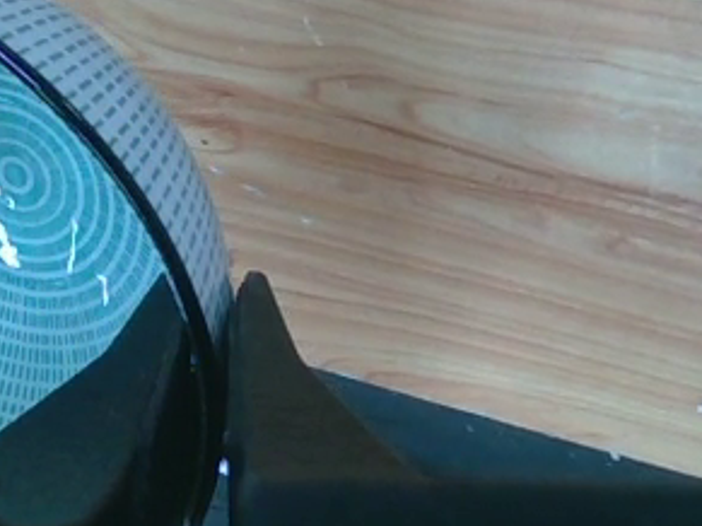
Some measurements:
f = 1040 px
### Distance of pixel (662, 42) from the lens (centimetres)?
About 25.0 centimetres from the camera.

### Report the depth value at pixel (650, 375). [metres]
It's 0.273 metres away.

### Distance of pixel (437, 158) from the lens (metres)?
Maybe 0.265 metres.

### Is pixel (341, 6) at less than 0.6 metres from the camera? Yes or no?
yes

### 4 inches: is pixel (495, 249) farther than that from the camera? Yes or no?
yes

